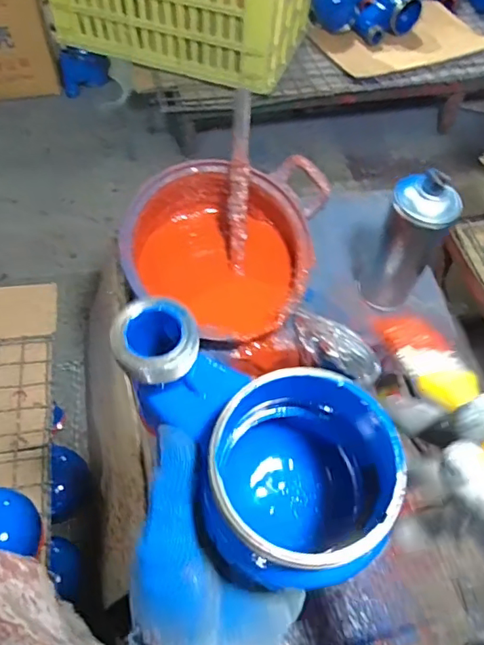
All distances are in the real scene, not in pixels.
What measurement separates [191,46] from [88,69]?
1.221 feet

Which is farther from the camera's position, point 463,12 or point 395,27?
point 463,12

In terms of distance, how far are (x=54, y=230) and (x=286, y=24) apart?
2.098 ft

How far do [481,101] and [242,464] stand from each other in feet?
5.268

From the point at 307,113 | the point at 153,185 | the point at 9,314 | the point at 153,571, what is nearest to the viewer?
the point at 153,571

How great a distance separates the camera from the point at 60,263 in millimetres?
1017

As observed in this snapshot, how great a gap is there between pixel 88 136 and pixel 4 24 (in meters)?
0.288

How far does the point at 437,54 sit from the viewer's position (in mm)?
1195

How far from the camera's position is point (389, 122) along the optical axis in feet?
4.224

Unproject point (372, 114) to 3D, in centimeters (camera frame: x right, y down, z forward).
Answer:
(33.4, -53.1, 130.6)

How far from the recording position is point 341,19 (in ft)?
3.999

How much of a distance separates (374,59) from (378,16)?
5.37 inches

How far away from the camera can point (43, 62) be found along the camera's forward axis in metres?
1.227

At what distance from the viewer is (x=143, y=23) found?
1.045 meters

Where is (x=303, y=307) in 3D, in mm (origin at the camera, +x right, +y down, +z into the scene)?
(74, -18, 613)

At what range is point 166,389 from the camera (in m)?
0.259

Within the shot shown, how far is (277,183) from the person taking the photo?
1.935ft

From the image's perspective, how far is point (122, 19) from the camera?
1.057m

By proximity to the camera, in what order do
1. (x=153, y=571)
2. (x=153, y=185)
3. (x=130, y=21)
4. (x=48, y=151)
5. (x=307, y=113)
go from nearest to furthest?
(x=153, y=571) < (x=153, y=185) < (x=130, y=21) < (x=48, y=151) < (x=307, y=113)

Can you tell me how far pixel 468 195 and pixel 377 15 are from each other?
50.9cm

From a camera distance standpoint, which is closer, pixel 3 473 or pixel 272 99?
pixel 3 473

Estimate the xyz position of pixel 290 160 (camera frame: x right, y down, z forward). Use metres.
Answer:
(0.056, -0.185, 0.582)

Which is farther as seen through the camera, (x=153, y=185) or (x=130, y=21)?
(x=130, y=21)
